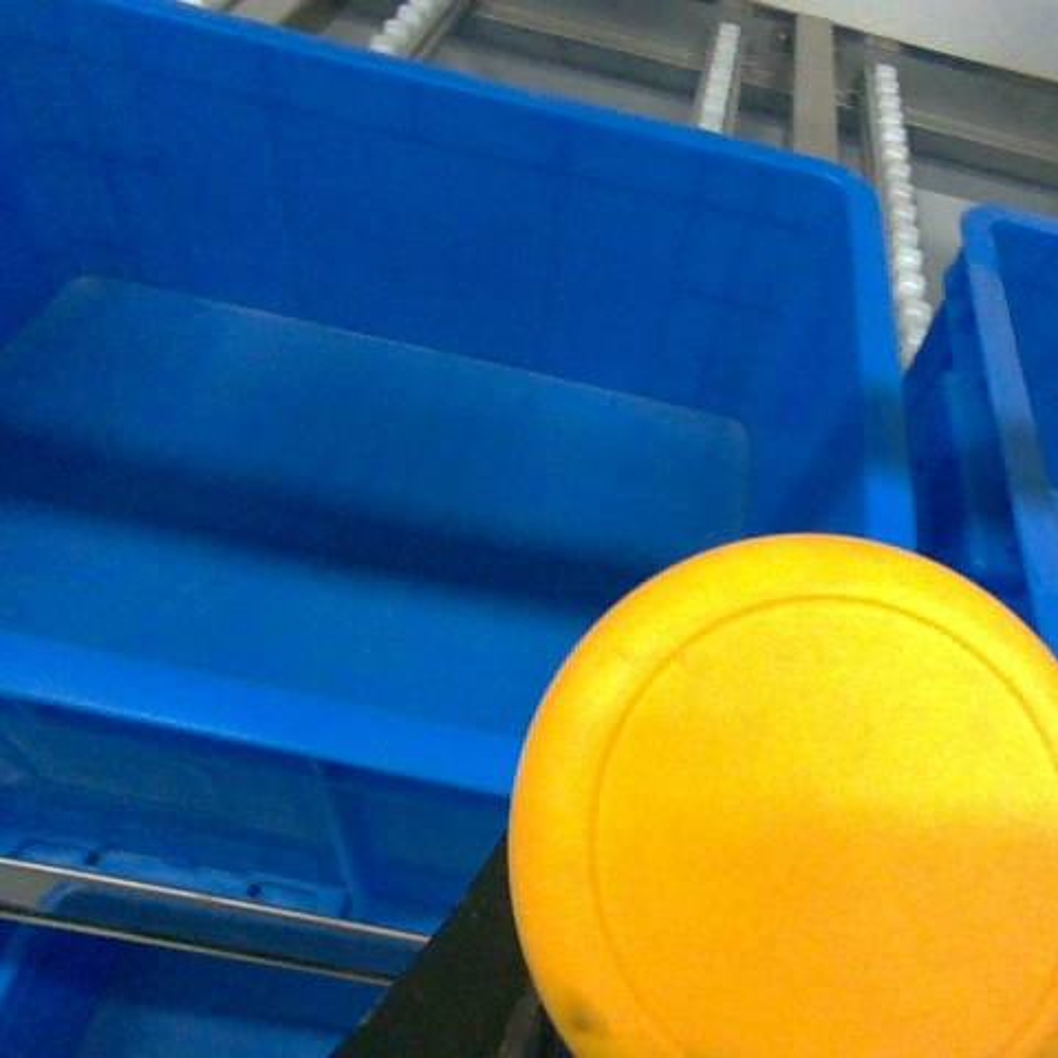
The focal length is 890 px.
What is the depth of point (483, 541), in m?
0.444
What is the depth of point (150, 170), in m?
0.443
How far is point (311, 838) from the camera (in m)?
0.258
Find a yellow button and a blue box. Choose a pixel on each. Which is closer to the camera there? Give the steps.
Yellow button: at (818, 810), depth ≈ 6.2 cm
Blue box: at (349, 364), depth ≈ 49.4 cm
Comparison: 6.2 < 49.4
Closer: yellow button
